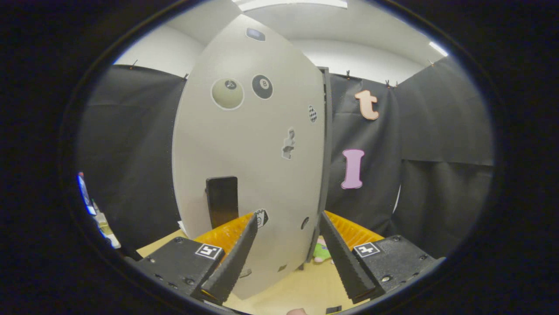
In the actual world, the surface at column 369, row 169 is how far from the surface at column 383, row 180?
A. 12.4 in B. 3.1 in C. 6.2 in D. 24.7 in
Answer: C.
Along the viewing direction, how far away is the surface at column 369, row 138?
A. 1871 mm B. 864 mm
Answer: B.
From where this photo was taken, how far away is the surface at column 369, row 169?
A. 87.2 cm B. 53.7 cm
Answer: A.
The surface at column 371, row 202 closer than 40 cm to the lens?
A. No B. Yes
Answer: A.
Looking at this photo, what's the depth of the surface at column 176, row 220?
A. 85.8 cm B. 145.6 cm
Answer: A.
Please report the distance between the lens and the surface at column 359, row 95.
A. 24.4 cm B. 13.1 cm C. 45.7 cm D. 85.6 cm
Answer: D.
